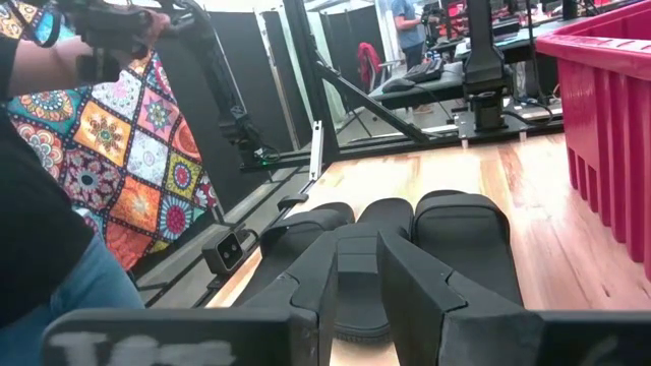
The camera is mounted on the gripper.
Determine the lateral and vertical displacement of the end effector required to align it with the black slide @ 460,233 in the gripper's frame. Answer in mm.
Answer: 133 mm to the right; 119 mm down
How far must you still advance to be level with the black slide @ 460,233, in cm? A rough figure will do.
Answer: 22 cm
